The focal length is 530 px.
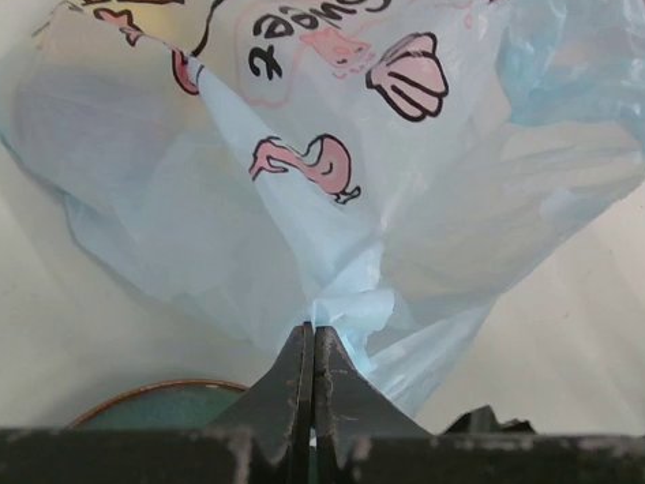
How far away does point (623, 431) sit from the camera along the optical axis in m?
0.49

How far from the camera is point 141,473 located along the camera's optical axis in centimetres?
3.3

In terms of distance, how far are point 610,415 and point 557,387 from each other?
0.07 metres

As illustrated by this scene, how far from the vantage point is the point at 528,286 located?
19.46 inches

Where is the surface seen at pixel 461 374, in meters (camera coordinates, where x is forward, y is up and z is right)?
(0.435, -0.108, 0.115)

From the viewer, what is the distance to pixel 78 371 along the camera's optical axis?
32.1cm

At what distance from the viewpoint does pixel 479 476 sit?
0.03 meters

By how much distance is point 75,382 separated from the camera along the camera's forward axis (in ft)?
1.05

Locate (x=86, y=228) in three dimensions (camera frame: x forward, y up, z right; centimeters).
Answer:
(34.5, 0.9, -15.2)

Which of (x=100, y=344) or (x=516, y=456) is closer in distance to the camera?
(x=516, y=456)

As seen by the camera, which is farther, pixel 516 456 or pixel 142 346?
pixel 142 346

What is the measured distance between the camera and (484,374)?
0.44 metres

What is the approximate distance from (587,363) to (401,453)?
1.746ft

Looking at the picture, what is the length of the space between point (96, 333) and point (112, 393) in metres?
0.04

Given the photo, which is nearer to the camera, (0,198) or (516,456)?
(516,456)

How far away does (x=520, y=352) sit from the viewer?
0.47 metres

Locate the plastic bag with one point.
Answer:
(356,149)

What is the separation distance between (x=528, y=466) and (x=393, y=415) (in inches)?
2.13
